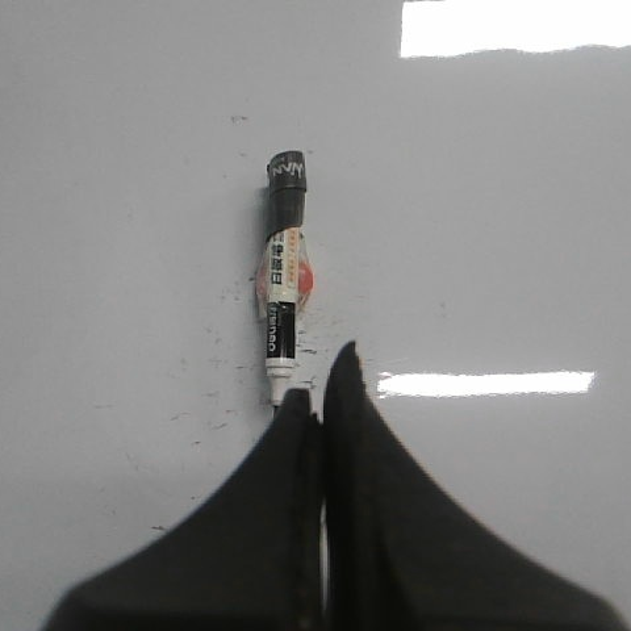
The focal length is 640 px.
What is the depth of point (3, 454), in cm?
32.9
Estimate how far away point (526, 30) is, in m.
0.374
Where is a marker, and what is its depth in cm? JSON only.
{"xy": [284, 276], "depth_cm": 32.3}
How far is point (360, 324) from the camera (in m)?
0.343
